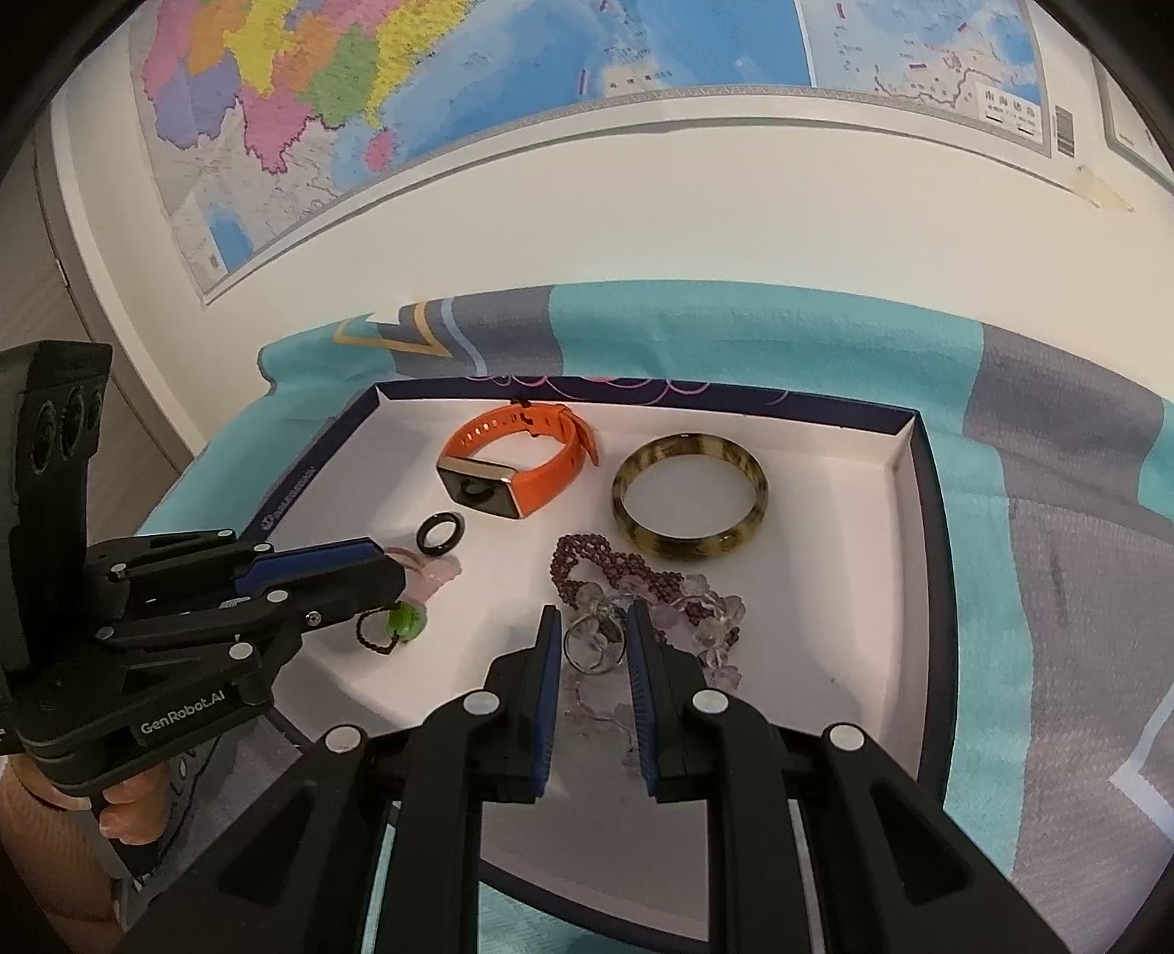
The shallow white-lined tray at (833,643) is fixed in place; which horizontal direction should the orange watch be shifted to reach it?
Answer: right
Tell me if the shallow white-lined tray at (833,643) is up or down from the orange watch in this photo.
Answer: down
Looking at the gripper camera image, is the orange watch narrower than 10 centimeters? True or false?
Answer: true
